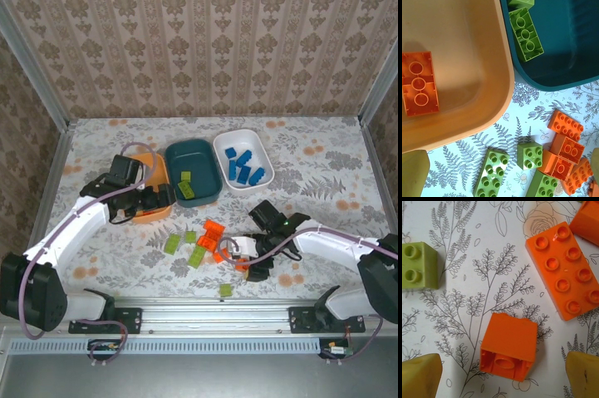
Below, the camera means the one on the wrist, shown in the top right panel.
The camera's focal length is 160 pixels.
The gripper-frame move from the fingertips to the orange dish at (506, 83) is 0.3 cm left, 1.1 cm up and 8.4 cm forward.
